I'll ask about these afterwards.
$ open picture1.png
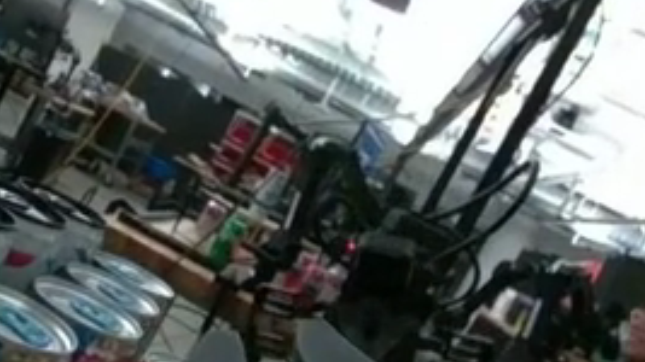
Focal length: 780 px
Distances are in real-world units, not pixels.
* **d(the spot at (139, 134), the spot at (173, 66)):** 1.8 ft
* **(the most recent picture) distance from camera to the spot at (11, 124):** 17.9 ft
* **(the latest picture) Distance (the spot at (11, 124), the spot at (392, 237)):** 17.6 ft
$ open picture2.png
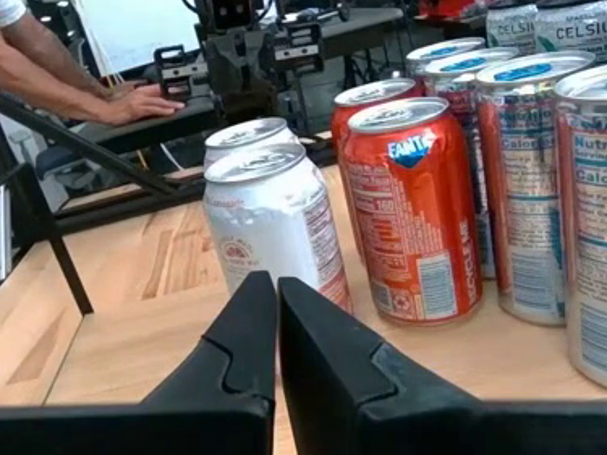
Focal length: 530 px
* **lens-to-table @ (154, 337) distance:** 1.2 ft
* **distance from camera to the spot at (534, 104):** 0.8 ft
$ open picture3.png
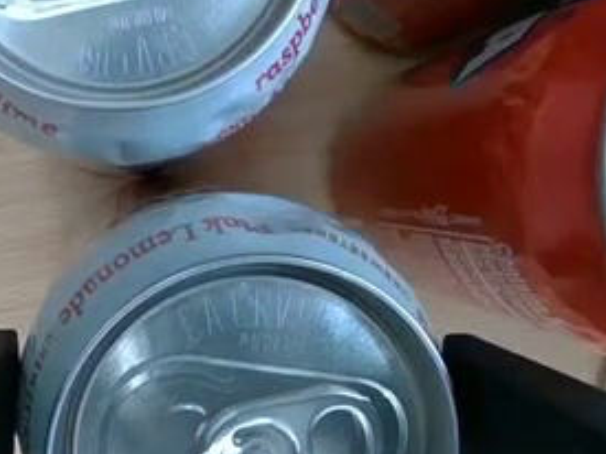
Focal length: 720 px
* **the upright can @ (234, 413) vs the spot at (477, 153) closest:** the upright can @ (234, 413)
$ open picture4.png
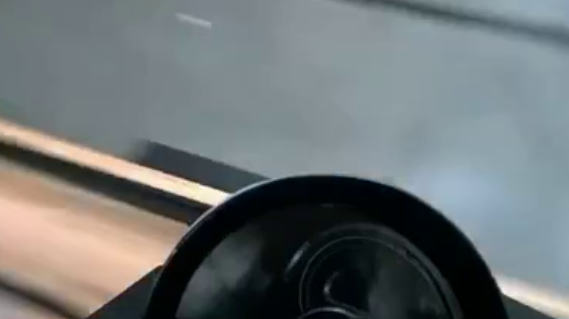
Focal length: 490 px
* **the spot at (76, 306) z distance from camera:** 1.4 ft
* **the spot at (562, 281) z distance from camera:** 4.1 ft
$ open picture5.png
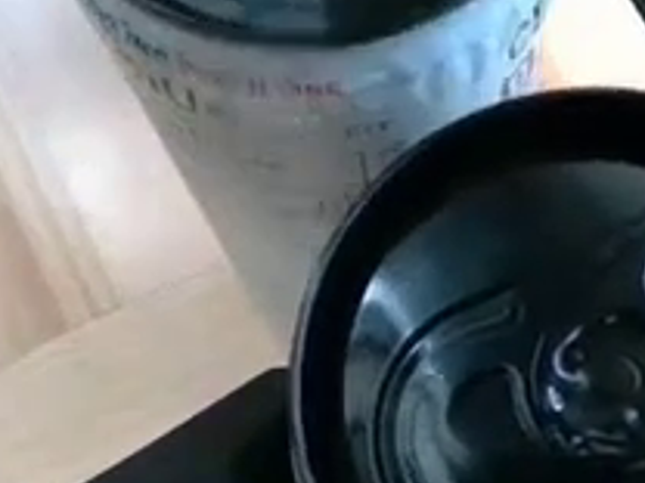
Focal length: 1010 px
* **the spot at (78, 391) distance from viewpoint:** 0.8 ft
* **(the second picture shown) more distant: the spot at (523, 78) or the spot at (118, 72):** the spot at (118, 72)
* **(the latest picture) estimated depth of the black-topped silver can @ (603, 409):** 0.3 ft
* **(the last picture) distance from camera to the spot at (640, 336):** 0.3 ft
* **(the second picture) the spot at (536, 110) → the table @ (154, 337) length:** 0.9 ft
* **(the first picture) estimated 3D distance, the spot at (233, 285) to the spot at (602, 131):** 12.4 ft
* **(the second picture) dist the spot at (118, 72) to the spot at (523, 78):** 10.5 ft
